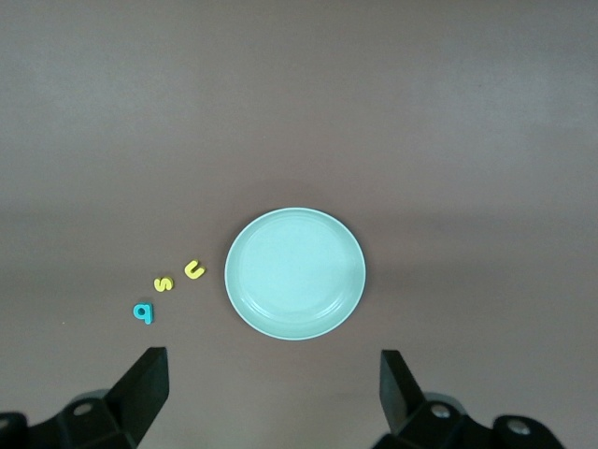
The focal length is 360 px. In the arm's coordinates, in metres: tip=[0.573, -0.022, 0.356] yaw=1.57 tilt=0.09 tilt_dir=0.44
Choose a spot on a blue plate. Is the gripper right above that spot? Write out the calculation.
Blue plate: at (295, 264)
Going straight down, the gripper lands at: (280, 218)
Gap right in the picture ~ 0.019 m
Gap up in the picture ~ -0.068 m
Picture right, in the arm's axes = (cos(yaw), sin(yaw)) = (cos(1.57), sin(1.57)) = (0.001, 1.000)
Picture up, in the arm's axes = (-sin(yaw), cos(yaw)) = (-1.000, 0.001)
Move = gap right * picture right + gap up * picture up = 0.019 * (0.001, 1.000) + (-0.068) * (-1.000, 0.001) = (0.068, 0.019) m
New position = tip + move = (0.573, -0.022) + (0.068, 0.019) = (0.641, -0.003) m
Length of the move = sqrt(0.068**2 + 0.019**2) = 0.071 m
Lined up (within 0.02 m)? 0.071 >= 0.02, so no
